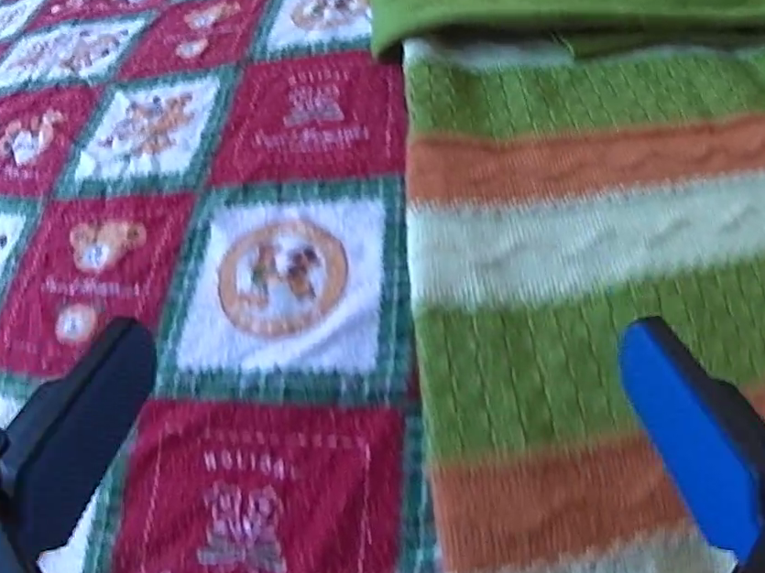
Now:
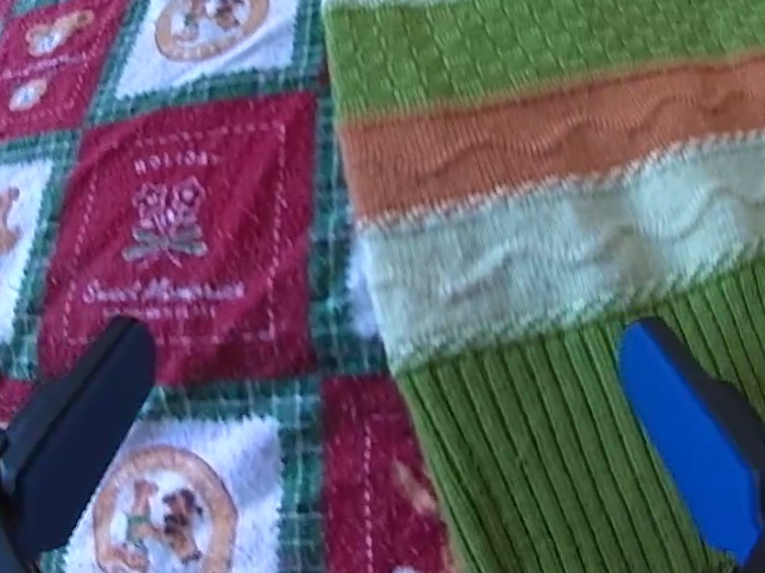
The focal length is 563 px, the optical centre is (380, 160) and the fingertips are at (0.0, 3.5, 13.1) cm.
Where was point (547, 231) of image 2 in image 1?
out of view
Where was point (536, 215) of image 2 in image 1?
out of view
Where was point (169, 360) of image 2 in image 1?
out of view
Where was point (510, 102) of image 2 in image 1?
[610, 446]
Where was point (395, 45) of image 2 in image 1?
[494, 366]
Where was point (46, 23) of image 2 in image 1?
[92, 224]
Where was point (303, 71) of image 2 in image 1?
[390, 381]
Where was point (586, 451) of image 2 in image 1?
out of view
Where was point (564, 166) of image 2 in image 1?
[654, 518]
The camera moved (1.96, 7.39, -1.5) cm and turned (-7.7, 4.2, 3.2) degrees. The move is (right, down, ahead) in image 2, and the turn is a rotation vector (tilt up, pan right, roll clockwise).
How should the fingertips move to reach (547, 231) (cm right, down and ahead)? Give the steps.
In image 1: out of view, so can't triangulate
Estimated depth ≈ 13.6 cm
Right of the camera ≈ 4.2 cm
Down from the camera ≈ 1.8 cm
Offset = (right, down, depth) − fingertips = (4.2, 1.8, 13.6) − (0.0, 3.5, 13.1) = (4.2, -1.7, 0.5) cm
Between the fingers? maybe
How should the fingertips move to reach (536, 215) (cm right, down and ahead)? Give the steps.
In image 1: out of view, so can't triangulate
Estimated depth ≈ 13.9 cm
Right of the camera ≈ 4.0 cm
Down from the camera ≈ 1.4 cm
Offset = (right, down, depth) − fingertips = (4.0, 1.4, 13.9) − (0.0, 3.5, 13.1) = (4.0, -2.1, 0.8) cm
Between the fingers? no
